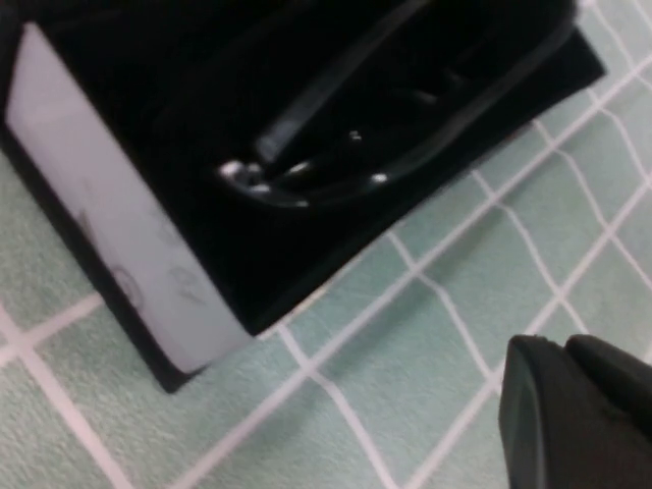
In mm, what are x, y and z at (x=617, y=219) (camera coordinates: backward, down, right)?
(-239, -13, 113)

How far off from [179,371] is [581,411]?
0.076 metres

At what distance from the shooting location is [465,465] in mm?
159

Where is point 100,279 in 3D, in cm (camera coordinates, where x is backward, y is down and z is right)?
(-12.4, 0.5, -4.4)

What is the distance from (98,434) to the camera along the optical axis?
115 mm

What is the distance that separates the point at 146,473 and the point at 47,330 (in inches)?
1.29

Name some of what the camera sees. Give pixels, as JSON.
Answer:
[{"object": "glasses", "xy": [336, 173]}]

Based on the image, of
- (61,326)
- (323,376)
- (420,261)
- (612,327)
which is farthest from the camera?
(612,327)

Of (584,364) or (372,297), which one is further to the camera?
(372,297)

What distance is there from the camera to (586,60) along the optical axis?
7.58 inches

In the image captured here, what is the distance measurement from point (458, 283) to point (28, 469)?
120 millimetres

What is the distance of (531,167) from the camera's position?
0.720 feet

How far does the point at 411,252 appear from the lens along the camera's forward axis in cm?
17.5

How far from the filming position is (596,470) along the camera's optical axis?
67 mm

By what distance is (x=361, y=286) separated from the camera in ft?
0.528

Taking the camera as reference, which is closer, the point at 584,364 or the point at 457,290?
the point at 584,364

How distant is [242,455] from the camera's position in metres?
0.129
